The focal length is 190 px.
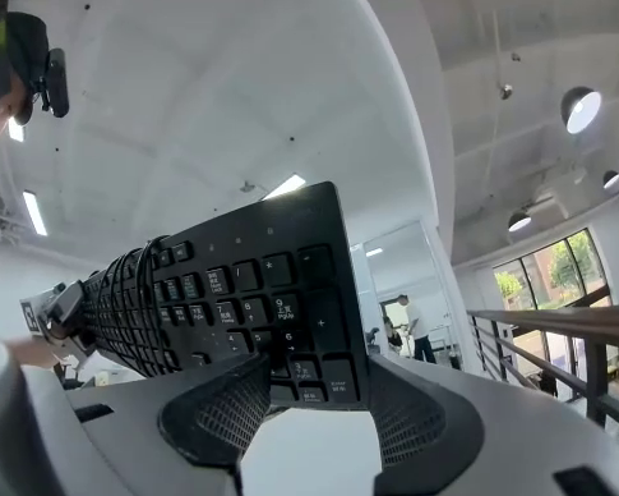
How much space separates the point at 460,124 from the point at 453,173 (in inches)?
64.94

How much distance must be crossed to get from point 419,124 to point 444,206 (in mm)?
1147

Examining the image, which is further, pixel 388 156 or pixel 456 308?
pixel 388 156

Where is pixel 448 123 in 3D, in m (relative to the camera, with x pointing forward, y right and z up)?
(0.946, 0.869, 0.811)

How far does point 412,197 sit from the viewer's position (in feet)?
8.250

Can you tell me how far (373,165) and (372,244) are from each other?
1.383 meters

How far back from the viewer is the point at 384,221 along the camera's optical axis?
270.0cm

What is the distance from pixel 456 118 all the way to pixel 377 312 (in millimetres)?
2957

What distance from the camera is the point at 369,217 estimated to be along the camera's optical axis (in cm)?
287.6

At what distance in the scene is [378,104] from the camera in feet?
7.083

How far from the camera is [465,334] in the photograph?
1646mm

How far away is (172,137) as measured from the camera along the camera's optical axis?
87.10 inches

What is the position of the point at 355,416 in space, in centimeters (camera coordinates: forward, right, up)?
(63.4, 19.0, -71.2)

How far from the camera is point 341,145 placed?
273.3 cm

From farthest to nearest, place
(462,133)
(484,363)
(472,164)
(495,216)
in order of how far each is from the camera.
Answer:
1. (495,216)
2. (472,164)
3. (462,133)
4. (484,363)

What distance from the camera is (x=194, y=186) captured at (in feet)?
9.961

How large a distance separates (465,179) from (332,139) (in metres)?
2.696

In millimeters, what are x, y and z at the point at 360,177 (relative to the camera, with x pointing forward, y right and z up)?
(3190, 877, 1241)

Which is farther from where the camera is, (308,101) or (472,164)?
(472,164)

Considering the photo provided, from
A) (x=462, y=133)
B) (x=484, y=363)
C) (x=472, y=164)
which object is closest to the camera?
(x=484, y=363)

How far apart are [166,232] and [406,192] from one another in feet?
16.116

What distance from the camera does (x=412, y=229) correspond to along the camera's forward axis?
8.283ft

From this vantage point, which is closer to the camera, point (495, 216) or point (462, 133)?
point (462, 133)
